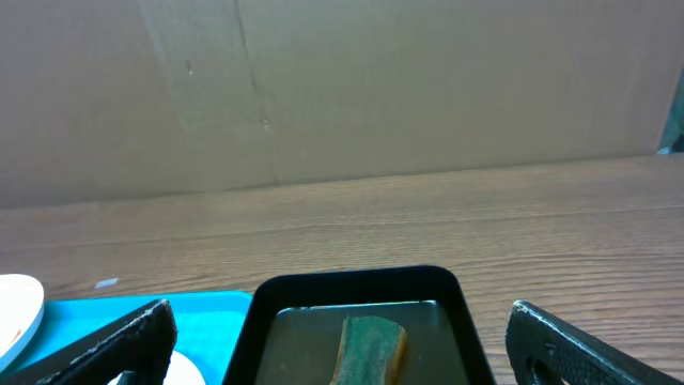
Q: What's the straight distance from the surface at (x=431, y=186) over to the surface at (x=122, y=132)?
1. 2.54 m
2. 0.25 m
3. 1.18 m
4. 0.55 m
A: 4
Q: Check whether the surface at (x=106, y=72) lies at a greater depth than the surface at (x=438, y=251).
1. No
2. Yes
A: 2
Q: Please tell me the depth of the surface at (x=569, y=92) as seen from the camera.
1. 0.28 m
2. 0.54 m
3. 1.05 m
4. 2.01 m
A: 2
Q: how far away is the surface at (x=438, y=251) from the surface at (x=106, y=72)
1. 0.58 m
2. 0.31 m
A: 1
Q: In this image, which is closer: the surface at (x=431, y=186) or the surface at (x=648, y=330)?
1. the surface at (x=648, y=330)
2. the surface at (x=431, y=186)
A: 1
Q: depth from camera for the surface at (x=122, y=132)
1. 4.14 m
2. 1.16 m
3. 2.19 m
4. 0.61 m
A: 4
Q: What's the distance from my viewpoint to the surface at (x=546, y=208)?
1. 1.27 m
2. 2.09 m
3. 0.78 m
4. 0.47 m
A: 4
